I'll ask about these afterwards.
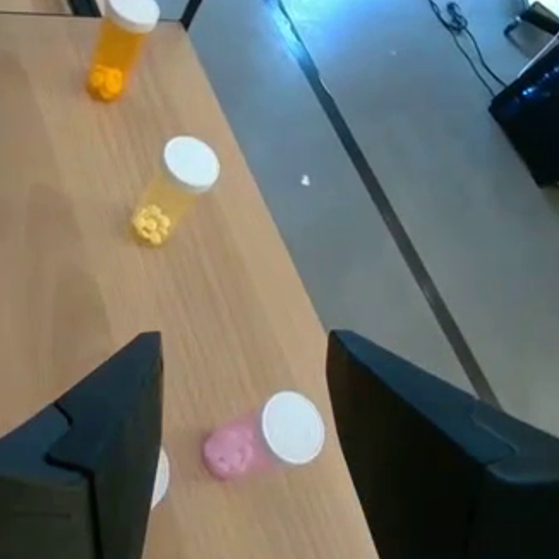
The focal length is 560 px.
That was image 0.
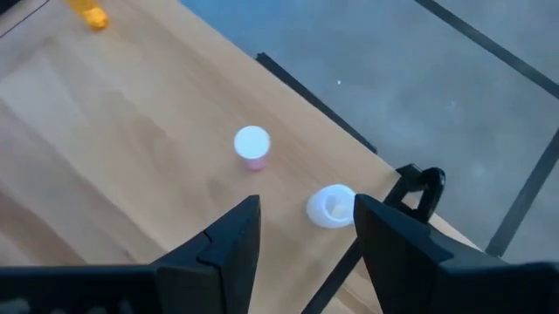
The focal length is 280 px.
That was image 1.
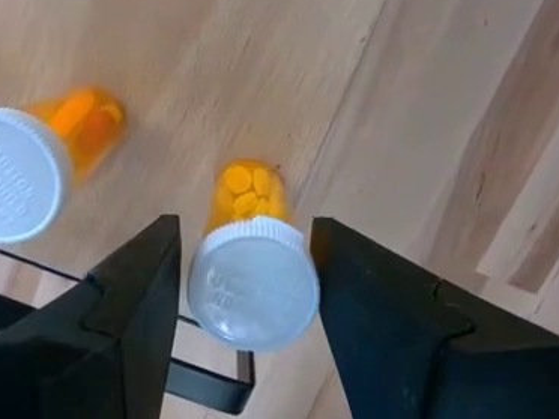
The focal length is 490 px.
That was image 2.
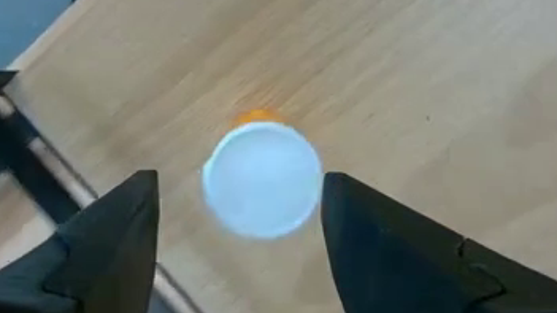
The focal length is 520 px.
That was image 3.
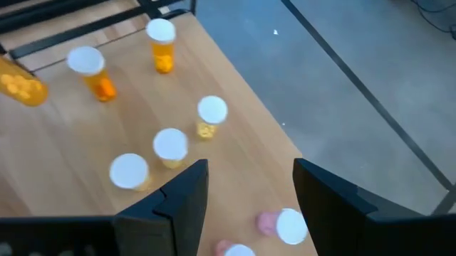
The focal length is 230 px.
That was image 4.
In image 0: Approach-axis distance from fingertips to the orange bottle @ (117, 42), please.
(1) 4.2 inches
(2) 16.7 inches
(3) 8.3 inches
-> 3
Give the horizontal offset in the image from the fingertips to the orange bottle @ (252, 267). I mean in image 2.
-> left 0.1 inches
